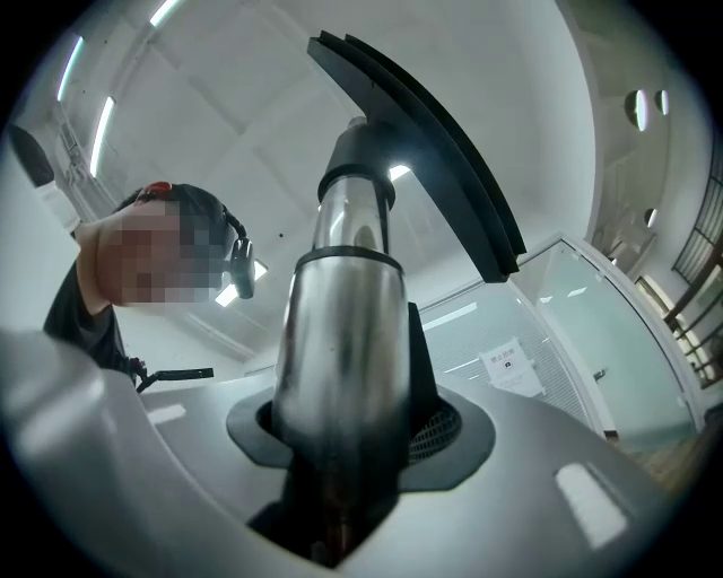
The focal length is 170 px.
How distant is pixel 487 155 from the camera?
1.48 m

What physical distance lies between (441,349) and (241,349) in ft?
12.22

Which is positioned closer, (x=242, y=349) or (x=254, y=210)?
(x=254, y=210)

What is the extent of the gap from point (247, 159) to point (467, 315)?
3.02 m

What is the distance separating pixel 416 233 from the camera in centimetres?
230.9

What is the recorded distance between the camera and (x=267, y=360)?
101.58 inches

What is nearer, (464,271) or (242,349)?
(464,271)

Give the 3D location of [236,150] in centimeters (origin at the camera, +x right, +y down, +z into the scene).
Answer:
(-155.9, -167.3, 147.3)

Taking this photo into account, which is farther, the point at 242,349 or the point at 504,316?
the point at 242,349

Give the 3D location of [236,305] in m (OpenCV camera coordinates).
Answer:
(-2.539, 0.412, 2.957)

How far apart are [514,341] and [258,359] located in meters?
3.74

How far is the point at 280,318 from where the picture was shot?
325.8 cm

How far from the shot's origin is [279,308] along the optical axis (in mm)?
3114

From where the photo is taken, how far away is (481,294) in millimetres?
1419

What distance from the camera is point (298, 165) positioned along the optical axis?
1739mm

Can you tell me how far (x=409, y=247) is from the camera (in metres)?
2.45

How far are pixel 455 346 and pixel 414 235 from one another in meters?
1.62
